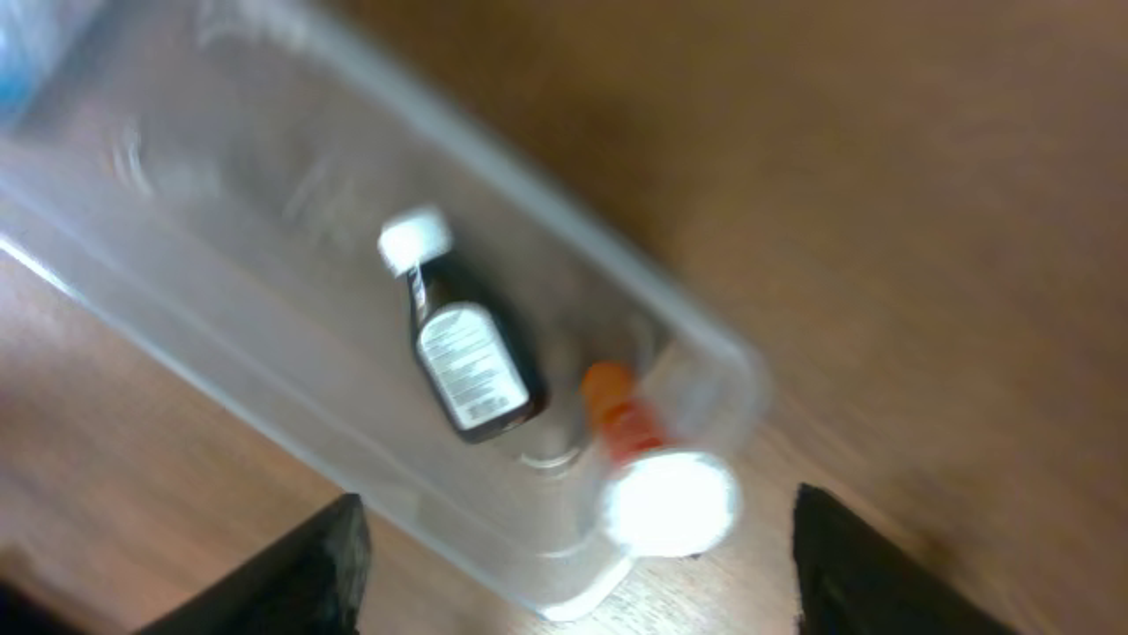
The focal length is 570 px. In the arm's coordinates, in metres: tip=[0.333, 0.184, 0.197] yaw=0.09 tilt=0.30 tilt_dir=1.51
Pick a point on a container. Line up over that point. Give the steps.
Container: pixel (221, 150)
Going straight down, the gripper lands at: (542, 329)
Gap right in the picture ≈ -0.163 m
Gap up in the picture ≈ 0.091 m
Picture right, in the arm's axes = (cos(yaw), sin(yaw)) = (cos(0.09), sin(0.09)) = (0.996, 0.090)
Picture up, in the arm's axes = (-sin(yaw), cos(yaw)) = (-0.090, 0.996)
Move = gap right × picture right + gap up × picture up = -0.163 × (0.996, 0.090) + 0.091 × (-0.090, 0.996) = (-0.171, 0.076) m
New position = tip + move = (0.333, 0.184) + (-0.171, 0.076) = (0.162, 0.260) m
Length of the move = √((-0.171)² + 0.076²) = 0.187 m
Already lined up (within 0.02 m)? 0.187 ≥ 0.02, so no
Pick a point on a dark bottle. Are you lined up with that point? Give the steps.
Dark bottle: pixel (471, 346)
Going straight down, the gripper lands at: (542, 329)
Gap right in the picture ≈ -0.033 m
Gap up in the picture ≈ -0.003 m
Picture right, in the arm's axes = (cos(yaw), sin(yaw)) = (cos(0.09), sin(0.09)) = (0.996, 0.090)
Picture up, in the arm's axes = (-sin(yaw), cos(yaw)) = (-0.090, 0.996)
Move = gap right × picture right + gap up × picture up = -0.033 × (0.996, 0.090) + (-0.003) × (-0.090, 0.996) = (-0.033, -0.006) m
New position = tip + move = (0.333, 0.184) + (-0.033, -0.006) = (0.300, 0.178) m
Length of the move = √((-0.033)² + (-0.006)²) = 0.034 m
Lined up (within 0.02 m)? 0.034 ≥ 0.02, so no
